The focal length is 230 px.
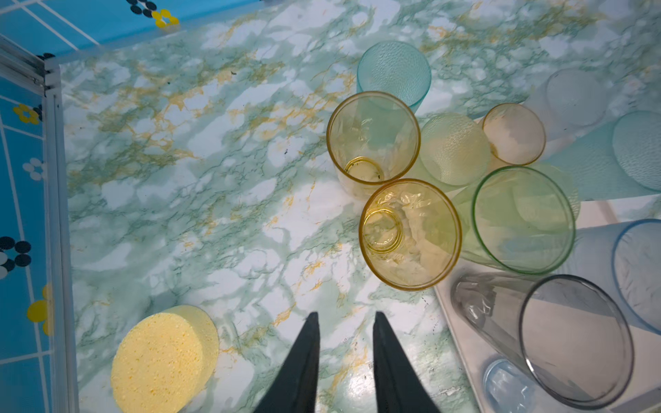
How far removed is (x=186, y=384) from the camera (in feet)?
0.845

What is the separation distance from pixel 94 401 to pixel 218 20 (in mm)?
535

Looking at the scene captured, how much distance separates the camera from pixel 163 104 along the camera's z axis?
36.6 cm

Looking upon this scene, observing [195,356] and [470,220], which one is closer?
[470,220]

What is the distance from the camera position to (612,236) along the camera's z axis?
18.5cm

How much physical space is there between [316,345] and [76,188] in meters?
0.468

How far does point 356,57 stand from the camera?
38.3 centimetres

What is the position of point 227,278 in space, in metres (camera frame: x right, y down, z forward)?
(-0.160, 0.111, 0.314)

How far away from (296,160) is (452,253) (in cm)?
24.3

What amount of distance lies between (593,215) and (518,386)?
0.238 m

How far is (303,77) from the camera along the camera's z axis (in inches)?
14.80

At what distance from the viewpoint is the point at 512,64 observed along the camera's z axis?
379 millimetres

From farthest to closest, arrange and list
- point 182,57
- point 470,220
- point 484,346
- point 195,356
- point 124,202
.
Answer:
point 182,57, point 124,202, point 484,346, point 195,356, point 470,220

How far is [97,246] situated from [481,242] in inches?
18.73

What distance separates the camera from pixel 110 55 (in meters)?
0.383

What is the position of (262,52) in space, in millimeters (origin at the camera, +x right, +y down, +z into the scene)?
(-138, -217, 385)

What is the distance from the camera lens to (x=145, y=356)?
263mm

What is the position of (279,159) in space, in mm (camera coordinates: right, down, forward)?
(-98, -46, 348)

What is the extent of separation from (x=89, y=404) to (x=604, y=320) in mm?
543

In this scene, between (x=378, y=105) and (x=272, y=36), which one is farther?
(x=272, y=36)

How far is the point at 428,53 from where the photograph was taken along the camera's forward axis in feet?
1.261

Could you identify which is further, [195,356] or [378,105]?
[195,356]

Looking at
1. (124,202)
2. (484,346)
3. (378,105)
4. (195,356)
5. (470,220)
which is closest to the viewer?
(470,220)
